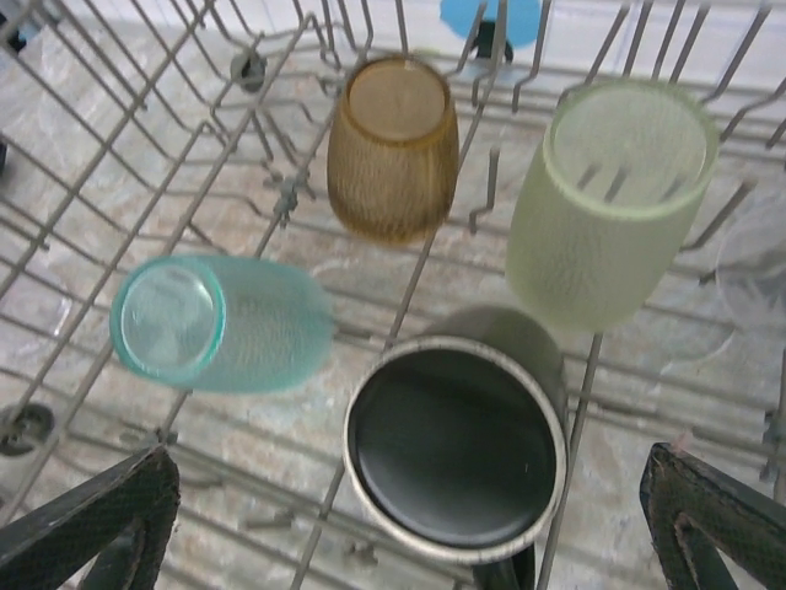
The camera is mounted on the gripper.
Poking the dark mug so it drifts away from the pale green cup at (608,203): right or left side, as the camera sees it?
right
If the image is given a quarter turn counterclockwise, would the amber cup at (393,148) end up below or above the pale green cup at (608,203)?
below
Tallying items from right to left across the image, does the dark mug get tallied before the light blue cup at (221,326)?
yes
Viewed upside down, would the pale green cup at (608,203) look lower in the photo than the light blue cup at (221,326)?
yes
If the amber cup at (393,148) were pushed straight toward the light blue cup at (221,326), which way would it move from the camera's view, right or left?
left
